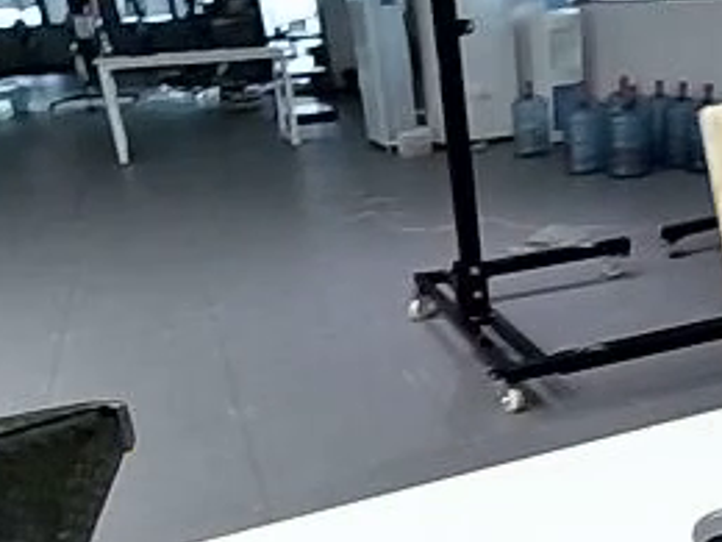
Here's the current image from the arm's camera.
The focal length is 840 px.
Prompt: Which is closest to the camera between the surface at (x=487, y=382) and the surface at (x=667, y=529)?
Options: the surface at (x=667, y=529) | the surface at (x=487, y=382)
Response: the surface at (x=667, y=529)

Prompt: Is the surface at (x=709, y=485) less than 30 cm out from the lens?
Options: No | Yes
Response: No

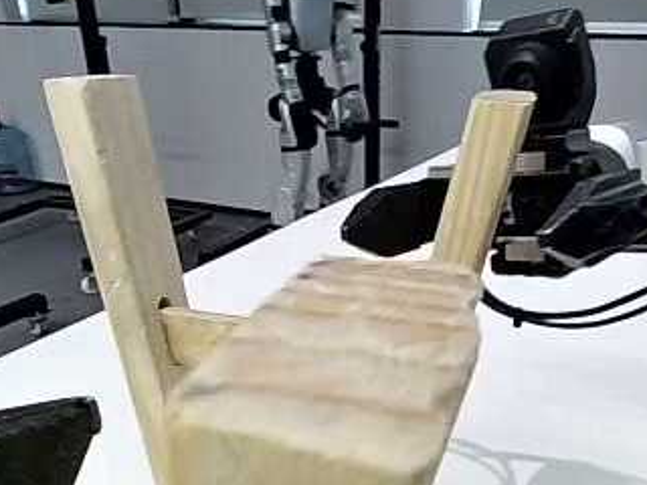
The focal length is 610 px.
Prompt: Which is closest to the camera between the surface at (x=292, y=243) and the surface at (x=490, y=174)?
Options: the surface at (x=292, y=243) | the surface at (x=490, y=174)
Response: the surface at (x=490, y=174)

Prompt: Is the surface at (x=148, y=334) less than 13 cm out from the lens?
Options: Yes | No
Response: No

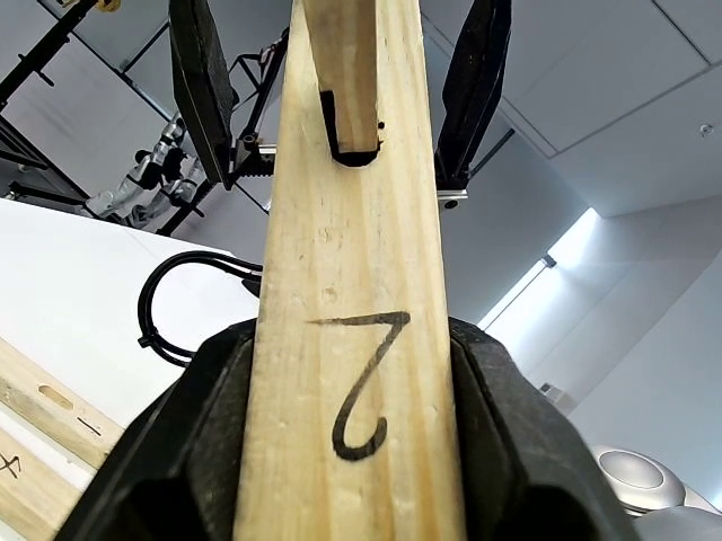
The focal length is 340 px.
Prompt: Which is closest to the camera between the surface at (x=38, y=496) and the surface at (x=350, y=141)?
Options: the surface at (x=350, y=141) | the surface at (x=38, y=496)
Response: the surface at (x=350, y=141)

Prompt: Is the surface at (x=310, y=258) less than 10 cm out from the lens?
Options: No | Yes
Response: Yes

